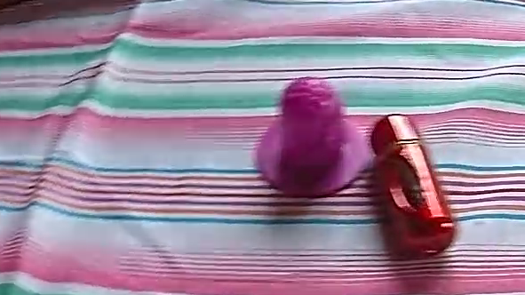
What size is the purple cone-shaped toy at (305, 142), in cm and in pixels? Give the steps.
True span ~ 5.1 cm
Edges: (280, 101), (335, 191)
Span in pixels = sqrt((335 - 280)**2 + (191 - 101)**2) = 105 px
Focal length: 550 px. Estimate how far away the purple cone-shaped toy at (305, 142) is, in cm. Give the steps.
Depth = focal length * true span / span in pixels = 550 * 5.1 / 105 = 26.7 cm
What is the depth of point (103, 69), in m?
0.325
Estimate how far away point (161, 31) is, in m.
0.355
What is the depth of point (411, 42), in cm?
33.1
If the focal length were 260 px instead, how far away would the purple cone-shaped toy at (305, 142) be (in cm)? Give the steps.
Depth = focal length * true span / span in pixels = 260 * 5.1 / 105 = 12.6 cm
